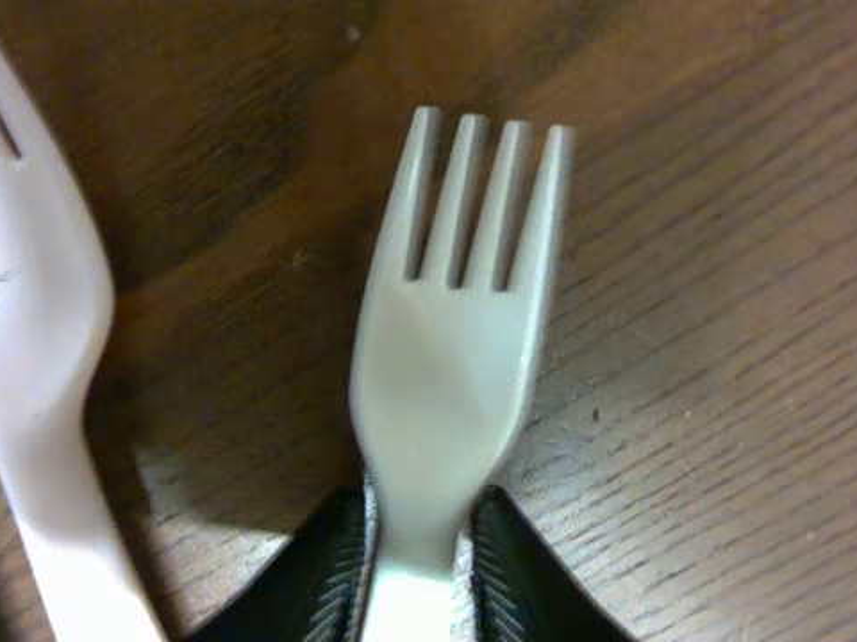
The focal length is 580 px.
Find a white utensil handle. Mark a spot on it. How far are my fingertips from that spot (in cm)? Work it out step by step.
Where the fingertips would meet: at (414, 531), depth ≈ 9.5 cm
White utensil handle: at (97, 605), depth ≈ 9.5 cm
Ahead = object depth − fingertip depth = 9.5 − 9.5 = 0.0 cm
Right of the fingertips ≈ -5.3 cm
Down from the fingertips ≈ 1.3 cm
Total distance = √(ahead² + right² + down²) = √(0.0² + (-5.3)² + 1.3²) = 5.5 cm
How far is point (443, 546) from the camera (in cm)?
9.0
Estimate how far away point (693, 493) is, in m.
0.103
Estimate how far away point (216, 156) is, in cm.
7.8
